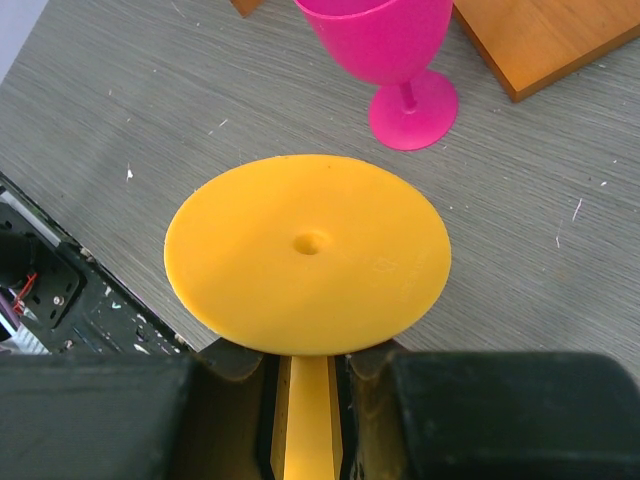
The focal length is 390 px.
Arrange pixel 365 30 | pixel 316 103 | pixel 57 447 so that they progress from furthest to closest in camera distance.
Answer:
pixel 316 103 > pixel 365 30 > pixel 57 447

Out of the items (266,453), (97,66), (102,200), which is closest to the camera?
(266,453)

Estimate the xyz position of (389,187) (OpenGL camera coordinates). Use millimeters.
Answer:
(23, 18, -121)

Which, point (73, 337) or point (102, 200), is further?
point (102, 200)

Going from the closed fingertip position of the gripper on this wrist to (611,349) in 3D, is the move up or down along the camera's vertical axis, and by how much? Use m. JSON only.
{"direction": "down", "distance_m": 0.051}

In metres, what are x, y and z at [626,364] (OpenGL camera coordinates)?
(0.201, -0.077, -0.251)

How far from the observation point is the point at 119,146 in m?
0.456

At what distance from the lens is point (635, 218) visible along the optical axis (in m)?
0.264

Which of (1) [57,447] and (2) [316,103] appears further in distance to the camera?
(2) [316,103]

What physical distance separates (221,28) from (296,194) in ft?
1.311

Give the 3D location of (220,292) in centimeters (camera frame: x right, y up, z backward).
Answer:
(-2.2, -1.1, -9.1)

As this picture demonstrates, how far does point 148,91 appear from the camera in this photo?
0.455 m

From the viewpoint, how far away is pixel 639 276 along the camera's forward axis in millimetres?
257

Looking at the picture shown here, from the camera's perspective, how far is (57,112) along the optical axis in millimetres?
510

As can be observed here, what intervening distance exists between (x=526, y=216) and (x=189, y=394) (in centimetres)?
30.4

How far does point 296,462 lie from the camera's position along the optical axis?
0.116 metres

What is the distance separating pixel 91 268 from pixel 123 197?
8.6 centimetres

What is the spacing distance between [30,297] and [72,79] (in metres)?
0.286

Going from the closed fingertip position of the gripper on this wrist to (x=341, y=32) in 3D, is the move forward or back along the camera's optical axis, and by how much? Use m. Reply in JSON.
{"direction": "forward", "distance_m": 0.045}

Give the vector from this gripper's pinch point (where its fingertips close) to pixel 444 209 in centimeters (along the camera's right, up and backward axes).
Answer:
(10.5, 4.6, -16.1)

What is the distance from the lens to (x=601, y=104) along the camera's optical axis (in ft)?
0.931

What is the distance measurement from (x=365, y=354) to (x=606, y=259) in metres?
0.265

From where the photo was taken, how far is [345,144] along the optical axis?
1.154 feet

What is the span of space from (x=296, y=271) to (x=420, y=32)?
0.165 meters

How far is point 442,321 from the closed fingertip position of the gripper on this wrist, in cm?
18.1

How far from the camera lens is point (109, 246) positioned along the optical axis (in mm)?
432

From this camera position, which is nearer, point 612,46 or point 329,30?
point 329,30
